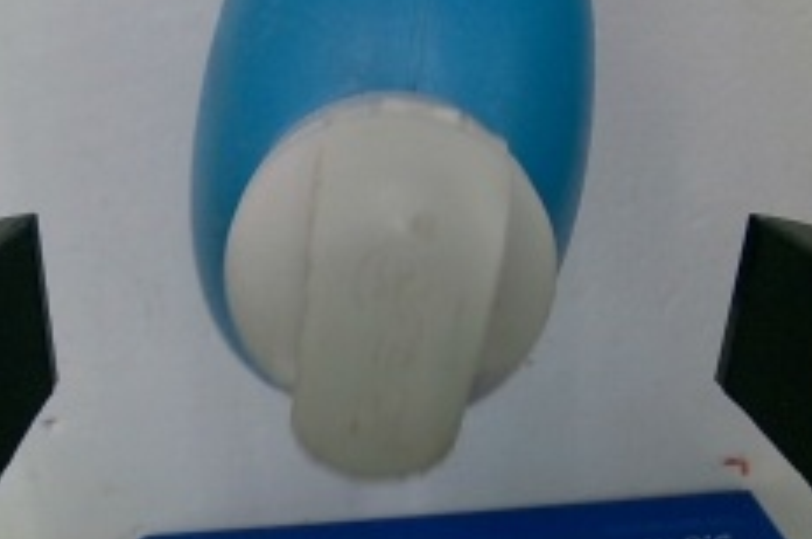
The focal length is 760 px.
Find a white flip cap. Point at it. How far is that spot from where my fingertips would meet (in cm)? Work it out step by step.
Where the fingertips would meet: pixel (383, 281), depth ≈ 11.4 cm
White flip cap: pixel (386, 299), depth ≈ 6.7 cm
Forward = object depth - fingertip depth = 6.7 - 11.4 = -4.7 cm
Right of the fingertips ≈ -0.4 cm
Down from the fingertips ≈ -0.1 cm
Total distance = √(forward² + right² + down²) = √((-4.7)² + (-0.4)² + (-0.1)²) = 4.7 cm
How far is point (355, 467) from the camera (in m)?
0.07
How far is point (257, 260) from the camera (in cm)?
7.4
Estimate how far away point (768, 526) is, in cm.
27.0
